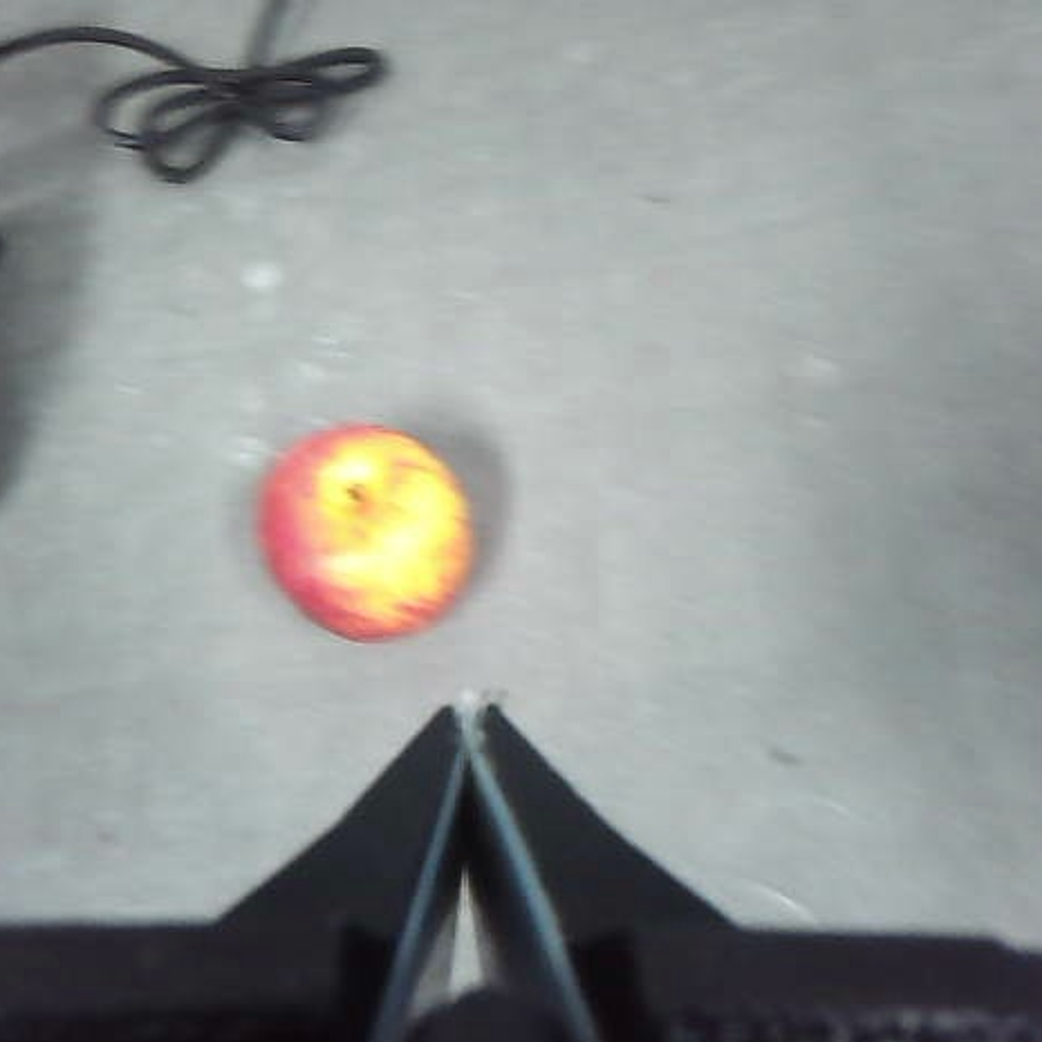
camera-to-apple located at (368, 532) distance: 34 centimeters.
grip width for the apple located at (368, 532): 7 centimeters.
